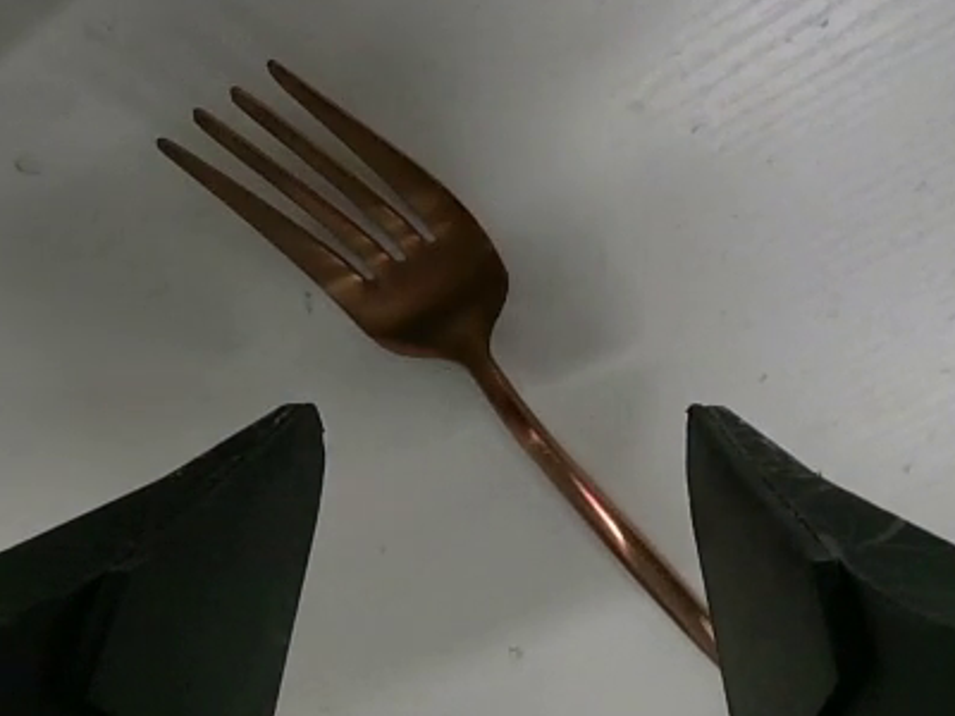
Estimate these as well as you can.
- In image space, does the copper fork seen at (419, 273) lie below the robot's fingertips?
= no
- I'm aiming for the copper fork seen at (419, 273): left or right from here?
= left
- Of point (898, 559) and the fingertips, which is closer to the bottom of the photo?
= point (898, 559)
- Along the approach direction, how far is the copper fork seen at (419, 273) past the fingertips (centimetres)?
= 2.1
